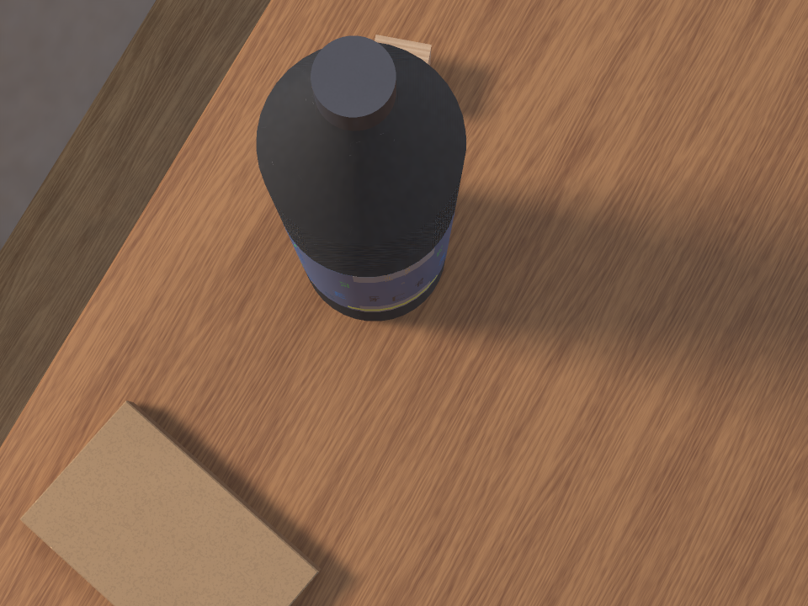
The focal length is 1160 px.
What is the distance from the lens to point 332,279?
58.0 cm

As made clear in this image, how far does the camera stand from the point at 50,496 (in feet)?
2.196

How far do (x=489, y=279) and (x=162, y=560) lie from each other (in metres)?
0.255

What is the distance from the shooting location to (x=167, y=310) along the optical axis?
0.707 meters

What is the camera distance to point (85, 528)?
2.187ft

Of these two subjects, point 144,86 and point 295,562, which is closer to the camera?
point 295,562

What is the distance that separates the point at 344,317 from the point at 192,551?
6.47 inches

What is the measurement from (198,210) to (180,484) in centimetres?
16.9

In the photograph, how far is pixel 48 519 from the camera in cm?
66.7

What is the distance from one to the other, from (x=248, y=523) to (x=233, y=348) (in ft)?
0.350

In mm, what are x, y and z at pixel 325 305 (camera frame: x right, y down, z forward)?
(-48, 1, 708)

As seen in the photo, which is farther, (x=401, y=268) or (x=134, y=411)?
(x=134, y=411)

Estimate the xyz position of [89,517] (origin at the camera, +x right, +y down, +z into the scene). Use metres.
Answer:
(-0.182, 0.124, 0.668)

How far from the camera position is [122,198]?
1464 mm

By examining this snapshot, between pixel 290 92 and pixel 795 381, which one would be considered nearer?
pixel 290 92

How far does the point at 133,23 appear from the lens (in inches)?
58.08

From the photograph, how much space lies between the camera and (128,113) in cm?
148.1

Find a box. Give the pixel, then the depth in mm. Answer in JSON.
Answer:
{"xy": [162, 525], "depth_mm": 667}
